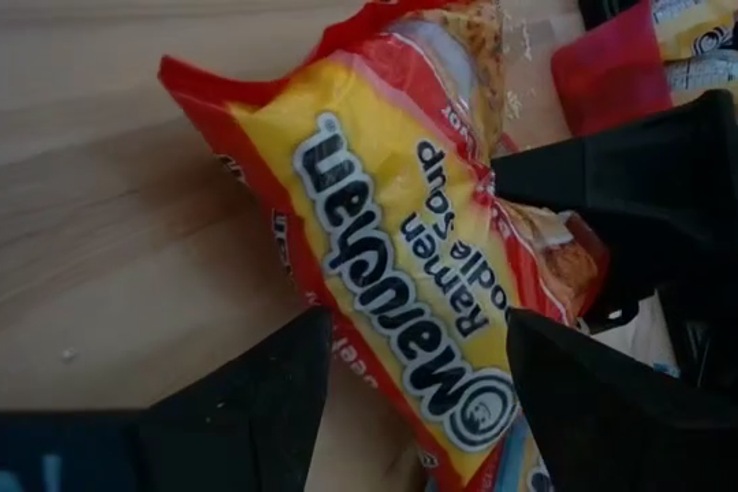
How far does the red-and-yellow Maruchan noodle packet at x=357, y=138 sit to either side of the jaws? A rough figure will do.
left by 16 millimeters
